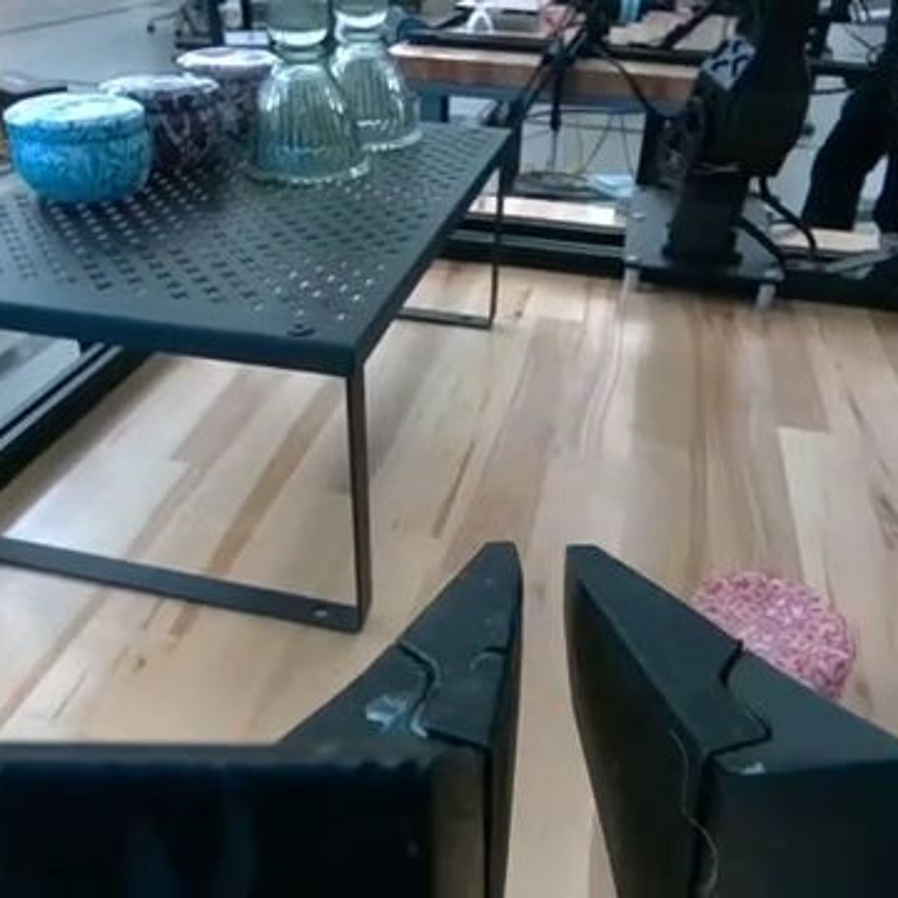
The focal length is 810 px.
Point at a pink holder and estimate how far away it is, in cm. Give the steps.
Position in the image: (767, 624)
Edge pixels: (711, 576), (851, 666)
Size in pixels = sqrt((851 - 711)^2 + (666 - 576)^2) = 166 px
Physical size ≈ 6.0 cm
Depth = focal length * physical size / size in pixels = 810 * 6.0 / 166 = 29.3 cm
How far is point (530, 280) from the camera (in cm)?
66.2
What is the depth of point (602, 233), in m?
0.702
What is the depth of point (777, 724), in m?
0.061
